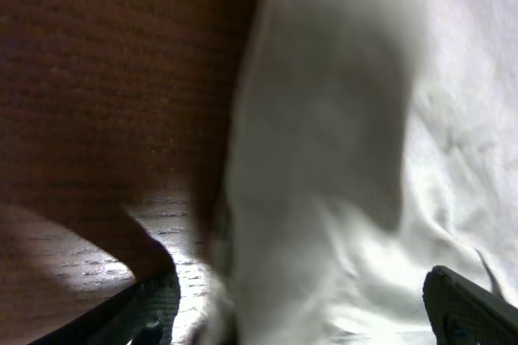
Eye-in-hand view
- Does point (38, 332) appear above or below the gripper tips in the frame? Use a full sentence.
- Point (38, 332) appears below the gripper tips in the frame.
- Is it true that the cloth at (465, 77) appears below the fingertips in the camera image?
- No.
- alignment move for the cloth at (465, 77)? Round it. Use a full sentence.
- The horizontal and vertical correction to target the cloth is 3 inches right and 2 inches up.
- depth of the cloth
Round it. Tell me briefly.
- Measured from the camera, the cloth is 5 inches away.
